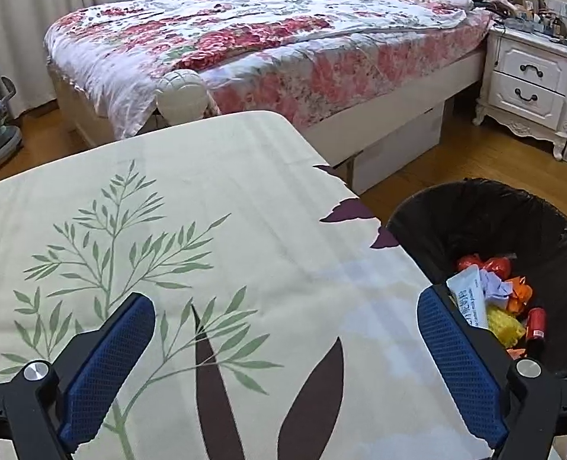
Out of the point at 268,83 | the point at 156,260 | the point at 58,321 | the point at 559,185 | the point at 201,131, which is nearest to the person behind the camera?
the point at 58,321

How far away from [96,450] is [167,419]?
4.5 cm

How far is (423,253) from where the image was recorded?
407mm

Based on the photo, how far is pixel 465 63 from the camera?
1.39 meters

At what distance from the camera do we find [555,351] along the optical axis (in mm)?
285

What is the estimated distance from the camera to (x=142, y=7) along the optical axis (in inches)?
65.86

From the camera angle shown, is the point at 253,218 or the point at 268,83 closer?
the point at 253,218

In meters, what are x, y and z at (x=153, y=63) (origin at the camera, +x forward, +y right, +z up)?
(0.637, -0.260, 0.327)

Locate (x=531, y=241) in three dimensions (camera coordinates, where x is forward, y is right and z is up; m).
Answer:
(0.399, 0.325, -0.023)

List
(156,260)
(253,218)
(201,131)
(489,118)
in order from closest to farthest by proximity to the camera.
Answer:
1. (156,260)
2. (253,218)
3. (201,131)
4. (489,118)

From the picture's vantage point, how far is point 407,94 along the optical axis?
1.14 metres

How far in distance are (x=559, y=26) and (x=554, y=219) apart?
5.821 ft

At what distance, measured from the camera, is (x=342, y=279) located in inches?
9.36

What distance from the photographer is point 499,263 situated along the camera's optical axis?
0.41m

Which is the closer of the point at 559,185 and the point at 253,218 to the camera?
the point at 253,218

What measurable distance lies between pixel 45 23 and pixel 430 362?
3.01 m

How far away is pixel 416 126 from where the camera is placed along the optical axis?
4.500ft

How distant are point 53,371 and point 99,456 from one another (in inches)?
4.80

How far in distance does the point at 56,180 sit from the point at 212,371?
0.29 m

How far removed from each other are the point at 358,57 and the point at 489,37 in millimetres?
1079

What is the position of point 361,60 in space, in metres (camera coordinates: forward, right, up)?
(0.889, 0.212, 0.455)

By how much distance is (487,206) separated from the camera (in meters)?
0.42

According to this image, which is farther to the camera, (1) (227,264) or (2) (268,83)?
(2) (268,83)
